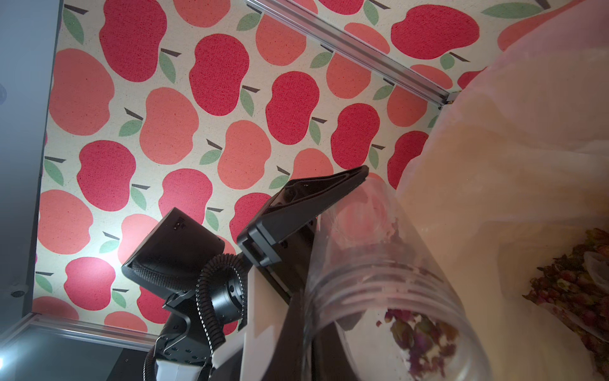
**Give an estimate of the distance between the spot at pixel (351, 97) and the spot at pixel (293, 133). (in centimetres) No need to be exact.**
approx. 19 cm

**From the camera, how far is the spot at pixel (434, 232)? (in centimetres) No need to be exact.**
approx. 21 cm

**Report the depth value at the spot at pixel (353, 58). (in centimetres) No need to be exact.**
approx. 57 cm

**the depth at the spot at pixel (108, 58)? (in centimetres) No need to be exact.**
approx. 51 cm

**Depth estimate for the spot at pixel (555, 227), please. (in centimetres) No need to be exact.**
approx. 21 cm

